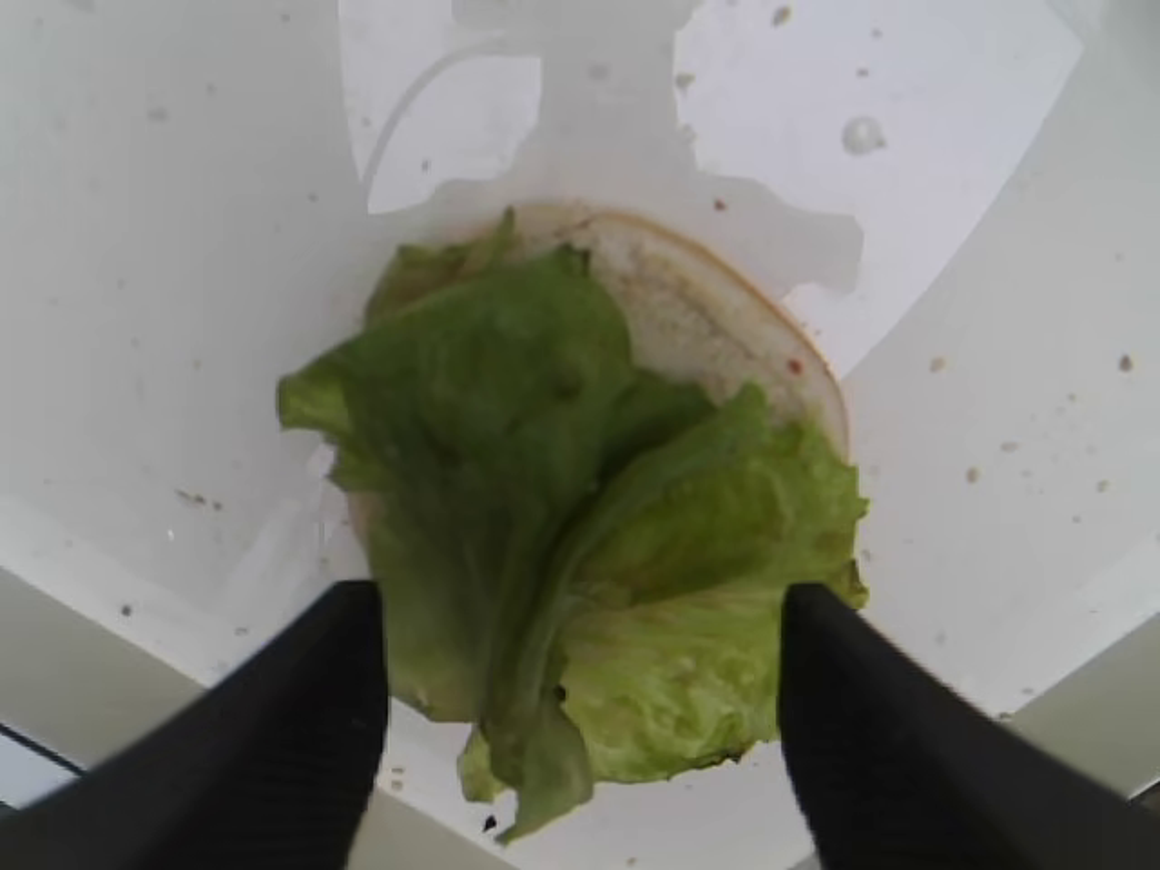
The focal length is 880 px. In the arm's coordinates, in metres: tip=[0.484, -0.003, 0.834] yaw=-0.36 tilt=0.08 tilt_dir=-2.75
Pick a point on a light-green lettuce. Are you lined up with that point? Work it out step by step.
Light-green lettuce: at (580, 546)
Where the gripper would land: (589, 579)
Offset right in the image: about -0.001 m
Offset up in the image: about 0.006 m
Image right, in the arm's axes = (cos(yaw), sin(yaw)) = (cos(-0.36), sin(-0.36)) = (0.936, -0.352)
Image up, in the arm's axes = (-sin(yaw), cos(yaw)) = (0.352, 0.936)
Move = offset right * image right + offset up * image up = -0.001 * (0.936, -0.352) + 0.006 * (0.352, 0.936) = (0.001, 0.006) m
New position = tip + move = (0.484, -0.003) + (0.001, 0.006) = (0.485, 0.003) m
Distance to move = sqrt(0.001^2 + 0.006^2) = 0.006 m
Lined up (within 0.02 m)? 0.006 < 0.02, so yes
